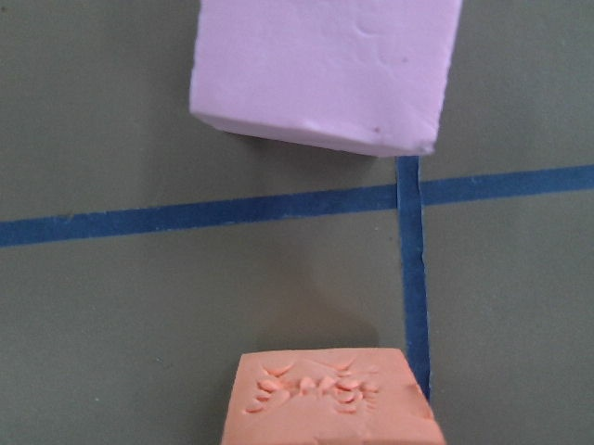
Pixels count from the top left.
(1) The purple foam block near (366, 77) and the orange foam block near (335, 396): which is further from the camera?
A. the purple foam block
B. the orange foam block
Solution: B
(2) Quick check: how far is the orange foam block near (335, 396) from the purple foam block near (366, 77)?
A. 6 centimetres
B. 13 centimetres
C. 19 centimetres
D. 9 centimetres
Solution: D
